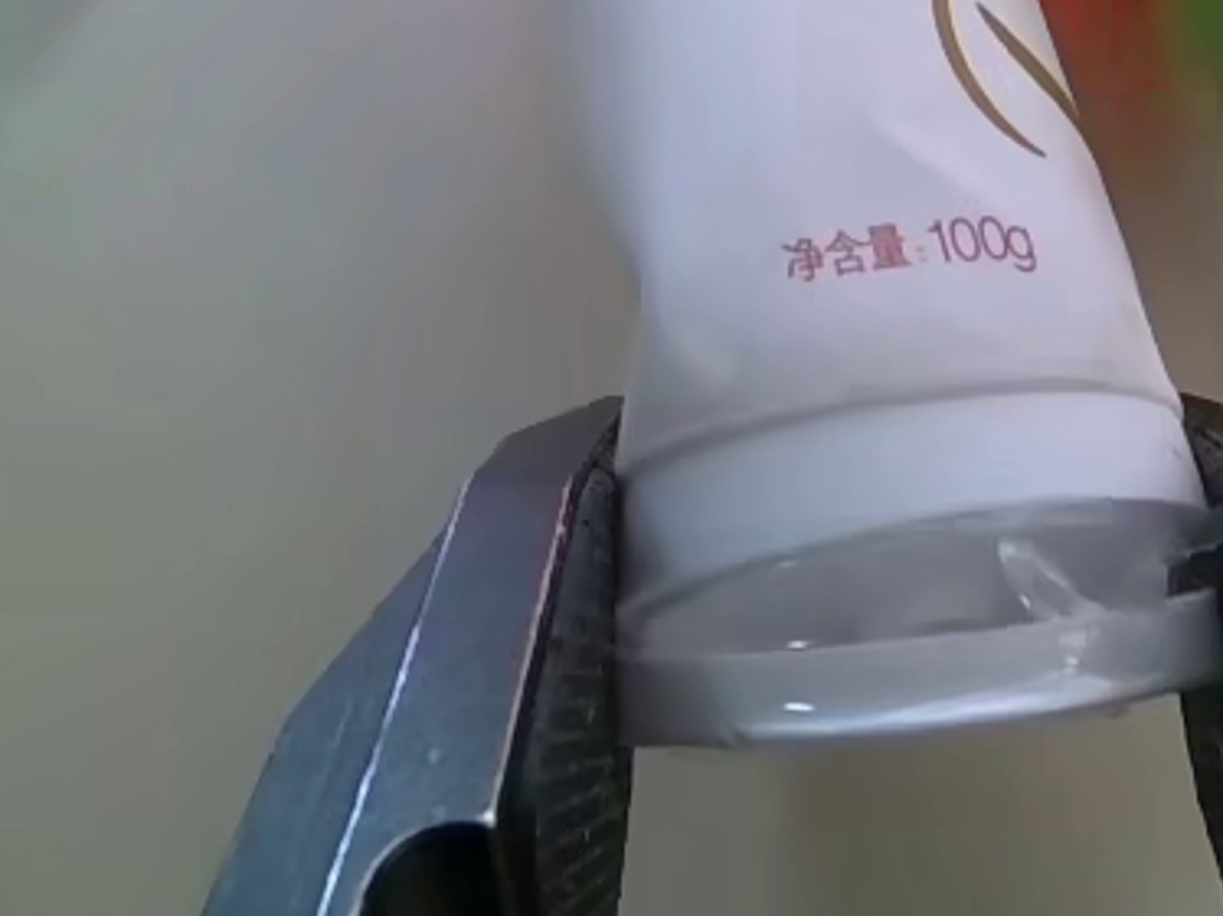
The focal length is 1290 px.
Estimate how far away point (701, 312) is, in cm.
8.1
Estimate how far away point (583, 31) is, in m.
0.10
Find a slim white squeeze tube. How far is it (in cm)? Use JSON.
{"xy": [910, 475], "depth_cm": 7.4}
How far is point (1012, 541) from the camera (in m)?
0.07
